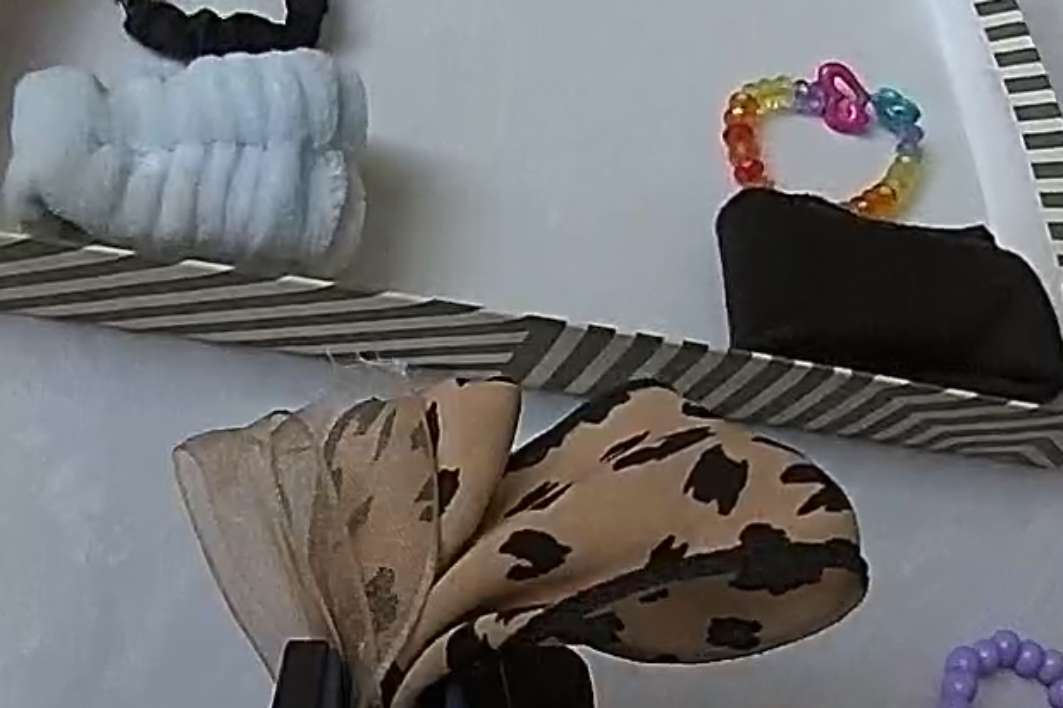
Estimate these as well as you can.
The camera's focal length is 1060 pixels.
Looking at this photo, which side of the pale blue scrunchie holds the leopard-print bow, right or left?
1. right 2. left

1

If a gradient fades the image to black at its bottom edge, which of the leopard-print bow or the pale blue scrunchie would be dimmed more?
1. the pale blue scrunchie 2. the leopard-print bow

2

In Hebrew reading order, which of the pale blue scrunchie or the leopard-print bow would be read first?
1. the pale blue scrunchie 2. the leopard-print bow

2

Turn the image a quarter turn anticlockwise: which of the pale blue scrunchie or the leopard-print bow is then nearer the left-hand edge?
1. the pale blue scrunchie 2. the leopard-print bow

1

